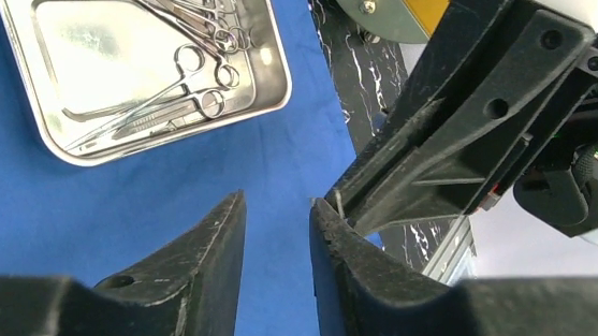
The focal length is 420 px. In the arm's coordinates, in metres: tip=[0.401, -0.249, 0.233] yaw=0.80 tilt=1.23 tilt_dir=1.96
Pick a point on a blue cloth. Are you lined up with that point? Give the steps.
Blue cloth: pixel (26, 213)
Where the gripper would land if it went straight down: (51, 209)
Offset right in the picture ≈ -0.016 m
Offset up in the picture ≈ -0.002 m
Picture right, in the arm's axes = (cos(yaw), sin(yaw)) = (cos(0.80), sin(0.80)) = (0.697, 0.717)
Picture up, in the arm's axes = (-sin(yaw), cos(yaw)) = (-0.717, 0.697)
Move = offset right * picture right + offset up * picture up = -0.016 * (0.697, 0.717) + (-0.002) * (-0.717, 0.697) = (-0.010, -0.013) m
New position = tip + move = (0.401, -0.249) + (-0.010, -0.013) = (0.391, -0.262) m
Distance to move = sqrt((-0.010)^2 + (-0.013)^2) = 0.016 m
Lined up (within 0.02 m)? 0.016 < 0.02, so yes
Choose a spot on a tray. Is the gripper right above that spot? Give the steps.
Tray: pixel (92, 54)
Where the gripper would land if it went straight down: (51, 209)
Offset right in the picture ≈ 0.019 m
Offset up in the picture ≈ 0.120 m
Picture right, in the arm's axes = (cos(yaw), sin(yaw)) = (cos(0.80), sin(0.80)) = (0.697, 0.717)
Picture up, in the arm's axes = (-sin(yaw), cos(yaw)) = (-0.717, 0.697)
Move = offset right * picture right + offset up * picture up = 0.019 * (0.697, 0.717) + 0.120 * (-0.717, 0.697) = (-0.073, 0.097) m
New position = tip + move = (0.401, -0.249) + (-0.073, 0.097) = (0.328, -0.152) m
Distance to move = sqrt((-0.073)^2 + 0.097^2) = 0.121 m
Lined up (within 0.02 m)? 0.121 >= 0.02, so no
